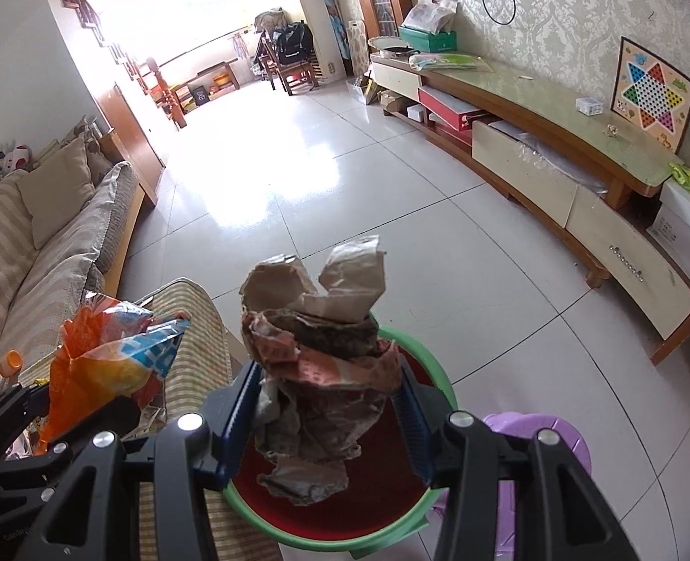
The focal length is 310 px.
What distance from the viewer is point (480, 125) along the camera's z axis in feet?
3.02

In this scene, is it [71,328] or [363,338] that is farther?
[71,328]

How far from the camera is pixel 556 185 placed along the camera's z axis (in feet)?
2.37

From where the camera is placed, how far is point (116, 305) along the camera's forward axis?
0.428 feet

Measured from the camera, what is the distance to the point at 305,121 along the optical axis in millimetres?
1903

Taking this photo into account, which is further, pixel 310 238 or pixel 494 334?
pixel 310 238

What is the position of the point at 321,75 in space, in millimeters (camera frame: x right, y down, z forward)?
(-191, -1921, 2417)

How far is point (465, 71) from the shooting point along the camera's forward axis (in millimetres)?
940

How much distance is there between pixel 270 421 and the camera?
9.0 centimetres

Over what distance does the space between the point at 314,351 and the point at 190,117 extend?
4.15 m

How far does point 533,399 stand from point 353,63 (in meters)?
2.88

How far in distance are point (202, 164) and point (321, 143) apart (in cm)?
89.1

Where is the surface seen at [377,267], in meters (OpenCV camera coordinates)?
(0.009, -0.004, 0.088)

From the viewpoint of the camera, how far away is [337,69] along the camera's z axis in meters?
2.42

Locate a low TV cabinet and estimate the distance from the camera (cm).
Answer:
[554,135], 63.7 cm

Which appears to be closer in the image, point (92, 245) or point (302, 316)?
point (302, 316)

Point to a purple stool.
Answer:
(573, 448)

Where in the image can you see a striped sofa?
(3, 270)

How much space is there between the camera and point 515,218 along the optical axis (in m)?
0.95

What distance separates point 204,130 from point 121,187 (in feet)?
5.22
